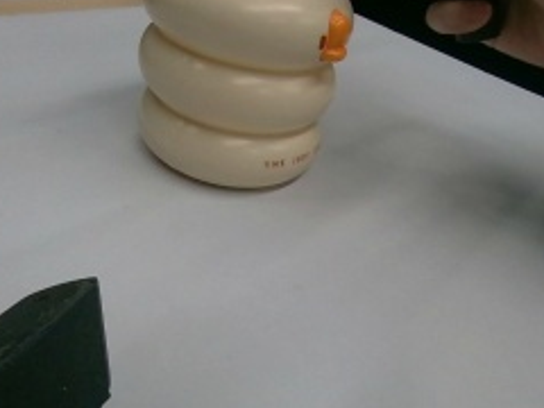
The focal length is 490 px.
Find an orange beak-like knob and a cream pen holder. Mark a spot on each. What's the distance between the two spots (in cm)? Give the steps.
Orange beak-like knob: pixel (338, 21), depth ≈ 22.0 cm
Cream pen holder: pixel (239, 51), depth ≈ 21.3 cm
Gap in the image plane ≈ 4.7 cm
Depth gap = 22.0 - 21.3 = 0.7 cm
Total distance = √(gap in the image plane² + depth gap²) = √(4.7² + 0.7²) = 4.8 cm
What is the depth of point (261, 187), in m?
0.262
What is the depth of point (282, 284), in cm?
22.2
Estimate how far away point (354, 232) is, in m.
0.265
